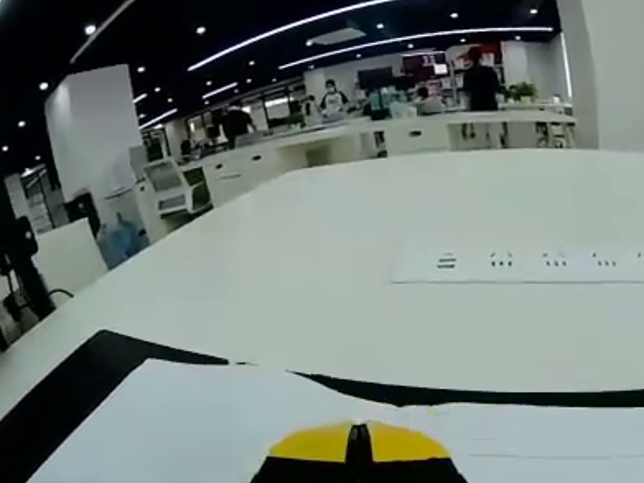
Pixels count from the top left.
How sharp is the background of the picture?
The background is soft and grainy, with little fine detail visible.
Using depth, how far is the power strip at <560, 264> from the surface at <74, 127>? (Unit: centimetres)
484.7 centimetres
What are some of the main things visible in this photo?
A white table with sockets, white paper, a black and yellow gripper, office chairs, desks, plants and several people.
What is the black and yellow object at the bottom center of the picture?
The gripper's tip
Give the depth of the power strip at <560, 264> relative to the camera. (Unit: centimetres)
20.8 centimetres
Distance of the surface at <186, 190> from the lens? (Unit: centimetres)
287.9 centimetres
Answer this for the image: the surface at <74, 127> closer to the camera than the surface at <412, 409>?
no
